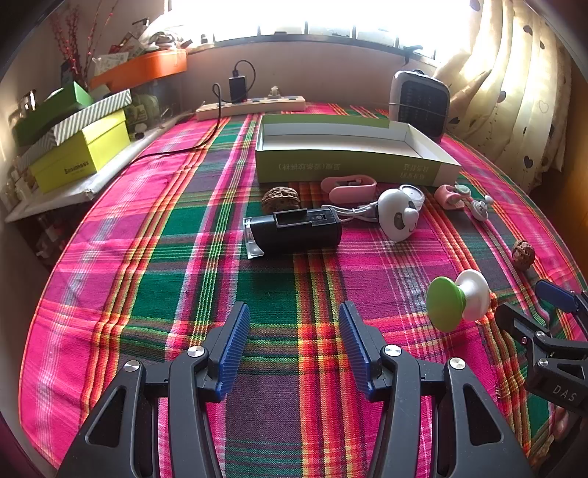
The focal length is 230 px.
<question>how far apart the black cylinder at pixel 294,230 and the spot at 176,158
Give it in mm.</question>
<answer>around 249mm</answer>
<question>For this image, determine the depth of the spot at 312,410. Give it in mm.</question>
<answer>around 90mm</answer>
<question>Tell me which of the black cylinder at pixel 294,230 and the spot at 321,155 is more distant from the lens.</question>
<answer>the spot at 321,155</answer>
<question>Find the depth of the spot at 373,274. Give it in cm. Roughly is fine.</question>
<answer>around 15cm</answer>
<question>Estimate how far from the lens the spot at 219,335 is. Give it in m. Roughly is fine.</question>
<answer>around 0.09m</answer>
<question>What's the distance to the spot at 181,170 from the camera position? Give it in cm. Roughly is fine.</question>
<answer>around 25cm</answer>
